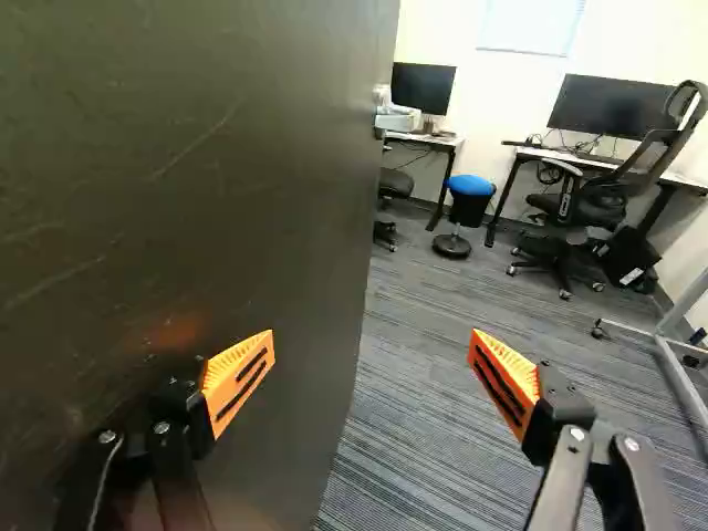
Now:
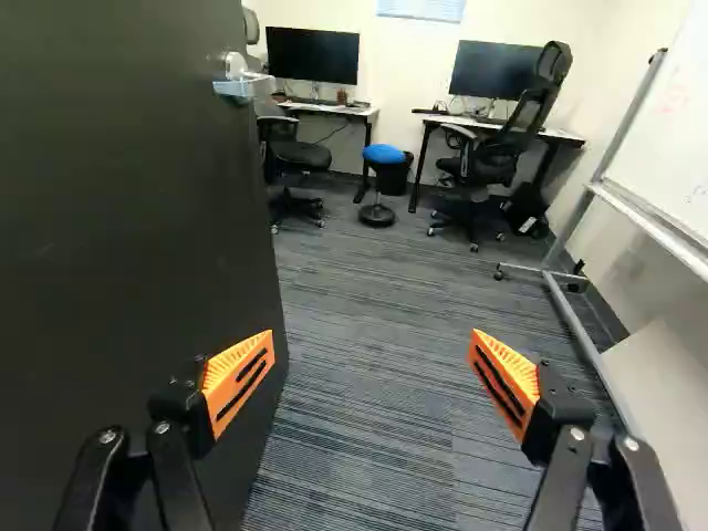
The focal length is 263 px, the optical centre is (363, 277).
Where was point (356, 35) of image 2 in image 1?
[453, 68]
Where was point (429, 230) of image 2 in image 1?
[510, 269]
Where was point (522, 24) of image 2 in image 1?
[639, 60]
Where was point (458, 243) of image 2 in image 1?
[544, 288]
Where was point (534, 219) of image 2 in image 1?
[640, 271]
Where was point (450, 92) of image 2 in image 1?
[549, 125]
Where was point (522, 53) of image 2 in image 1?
[636, 89]
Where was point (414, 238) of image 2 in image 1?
[492, 275]
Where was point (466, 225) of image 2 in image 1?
[554, 268]
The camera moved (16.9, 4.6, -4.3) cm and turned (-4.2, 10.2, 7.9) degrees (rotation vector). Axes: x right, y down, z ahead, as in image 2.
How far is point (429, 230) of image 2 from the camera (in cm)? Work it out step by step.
In image 1: (510, 269)
Lens distortion: small
Without the rotation = (510, 269) rotated by (4.2, -10.2, -7.9) degrees = (451, 235)
Shift in x = 451 − 429 = 22 px
Pixels from centre = 451 − 363 = 88 px
Depth = (focal length × move right − pixels from centre × move ahead) ÷ shift = (263 × 16.9 − 88 × (-4.3)) ÷ 22 = (4444.7 − (-378.4)) ÷ 22 = 4823.1 ÷ 22 = 219.2 cm
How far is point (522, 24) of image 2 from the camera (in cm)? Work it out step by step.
In image 1: (639, 60)
Lens distortion: too large to triangulate
Depth ≈ 207.3 cm
